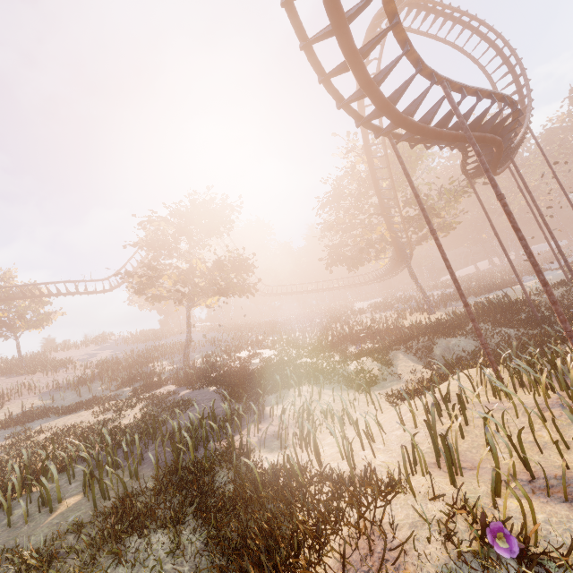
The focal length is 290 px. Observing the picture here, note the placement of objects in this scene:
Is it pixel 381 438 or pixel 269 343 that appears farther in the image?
pixel 269 343

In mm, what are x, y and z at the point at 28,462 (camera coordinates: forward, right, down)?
(11703, -10551, 7186)

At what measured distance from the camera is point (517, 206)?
198 feet

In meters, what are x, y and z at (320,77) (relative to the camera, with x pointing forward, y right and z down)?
(8.12, 0.98, -5.93)

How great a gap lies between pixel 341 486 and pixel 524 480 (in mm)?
3163

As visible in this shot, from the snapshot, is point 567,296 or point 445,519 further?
point 567,296

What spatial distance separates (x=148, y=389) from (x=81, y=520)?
15432 millimetres

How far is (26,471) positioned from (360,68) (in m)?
15.4

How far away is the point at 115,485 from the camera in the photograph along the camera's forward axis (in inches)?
328

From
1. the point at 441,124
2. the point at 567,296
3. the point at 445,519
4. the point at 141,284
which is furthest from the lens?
the point at 141,284

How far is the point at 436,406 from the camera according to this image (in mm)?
7363

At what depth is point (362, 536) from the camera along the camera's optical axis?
157 inches

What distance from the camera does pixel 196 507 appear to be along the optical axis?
6.54 meters

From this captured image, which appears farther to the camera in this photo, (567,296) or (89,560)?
(567,296)

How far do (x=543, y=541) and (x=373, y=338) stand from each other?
65.5 feet

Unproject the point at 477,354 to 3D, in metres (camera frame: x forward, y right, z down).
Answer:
(14.84, 9.90, 3.55)

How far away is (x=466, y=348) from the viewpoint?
1555 cm

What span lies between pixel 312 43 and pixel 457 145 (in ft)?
25.9

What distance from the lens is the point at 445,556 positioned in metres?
3.73

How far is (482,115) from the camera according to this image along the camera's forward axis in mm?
10211

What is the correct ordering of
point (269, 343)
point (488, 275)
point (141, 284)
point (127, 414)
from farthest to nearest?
point (488, 275) > point (269, 343) > point (141, 284) > point (127, 414)

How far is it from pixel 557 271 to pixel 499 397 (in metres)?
36.5

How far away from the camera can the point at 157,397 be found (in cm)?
1859
